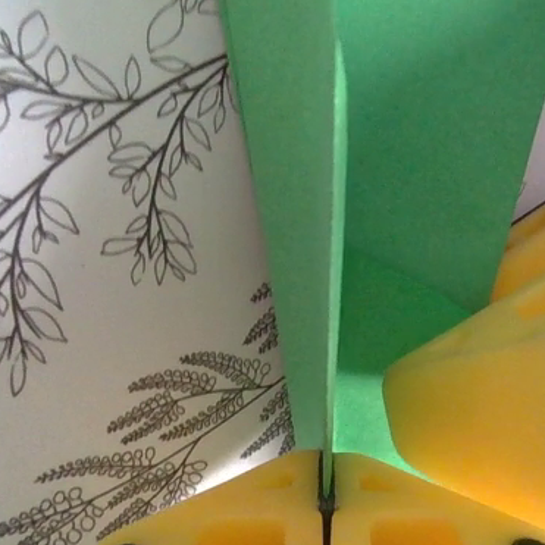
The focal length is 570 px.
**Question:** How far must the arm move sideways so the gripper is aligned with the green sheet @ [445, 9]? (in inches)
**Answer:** right by 0.9 inches

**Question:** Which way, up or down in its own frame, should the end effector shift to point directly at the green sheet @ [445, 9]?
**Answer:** up

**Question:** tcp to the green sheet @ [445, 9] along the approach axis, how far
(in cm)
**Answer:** roughly 4.4 centimetres

